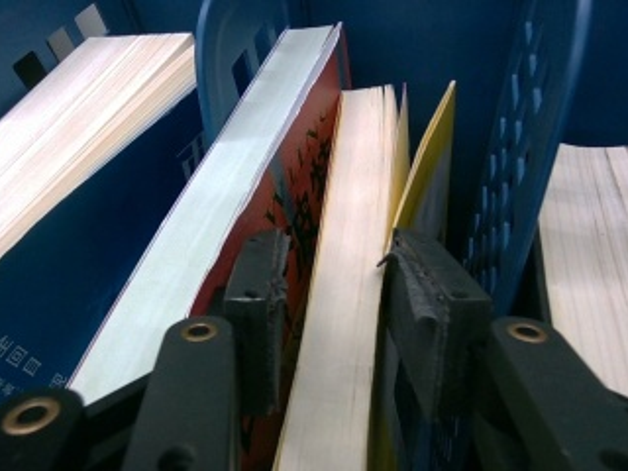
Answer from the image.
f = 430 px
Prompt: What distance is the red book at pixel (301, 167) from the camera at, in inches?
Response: around 5.0 in

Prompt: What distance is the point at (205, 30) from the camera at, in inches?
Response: around 4.1 in

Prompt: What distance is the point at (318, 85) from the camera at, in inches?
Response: around 5.3 in

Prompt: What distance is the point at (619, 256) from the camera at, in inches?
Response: around 4.6 in

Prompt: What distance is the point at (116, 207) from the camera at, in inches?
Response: around 4.9 in

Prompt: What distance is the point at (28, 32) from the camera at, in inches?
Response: around 5.7 in

